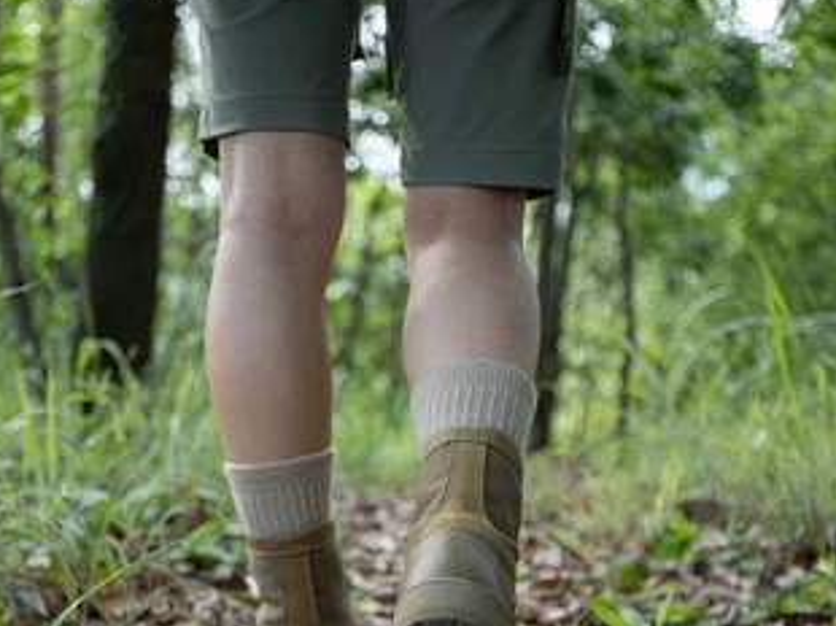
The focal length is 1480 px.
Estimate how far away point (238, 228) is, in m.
1.271
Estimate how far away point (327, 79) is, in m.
1.268
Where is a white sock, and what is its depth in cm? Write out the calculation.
Position in the image: (475, 400)
Edges: (411, 400), (538, 397)
Size in the image = √((538 - 411)² + (400 - 397)²) = 127 px
Actual size ≈ 10.4 cm
Distance = focal length · actual size / size in the image = 1480 · 10.4 / 127 = 121.2 cm
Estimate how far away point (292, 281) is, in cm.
126.4
